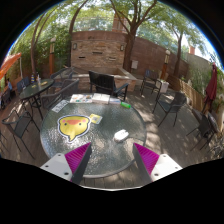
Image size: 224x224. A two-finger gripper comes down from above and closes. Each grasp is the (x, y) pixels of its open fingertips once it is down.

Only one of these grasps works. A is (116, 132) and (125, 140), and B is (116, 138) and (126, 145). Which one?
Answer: A

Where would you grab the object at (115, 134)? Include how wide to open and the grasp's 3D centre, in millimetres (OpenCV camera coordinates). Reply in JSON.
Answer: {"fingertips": [[115, 132], [126, 141]], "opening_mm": 90, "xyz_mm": [52, 150, 511]}

